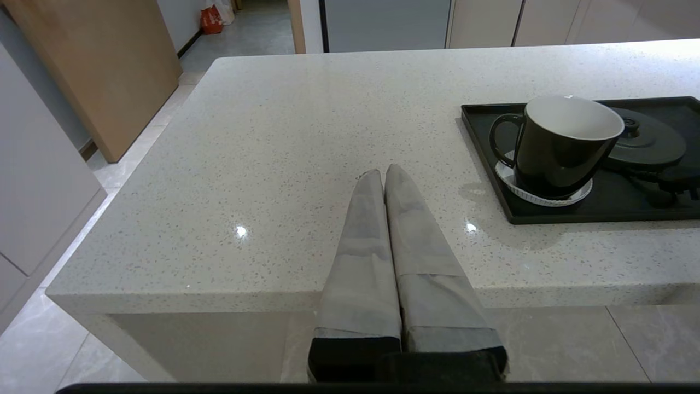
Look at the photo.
The estimated depth of point 64,140 from the camera is 156.9 centimeters.
The estimated depth of point 149,56 from the camera is 242.6 centimeters.
The estimated depth of point 75,129 from the camera is 186.5 centimeters.
The estimated depth of point 234,102 from the camera is 63.1 centimeters.
The estimated depth of point 401,95 from the camera is 62.8 centimeters.
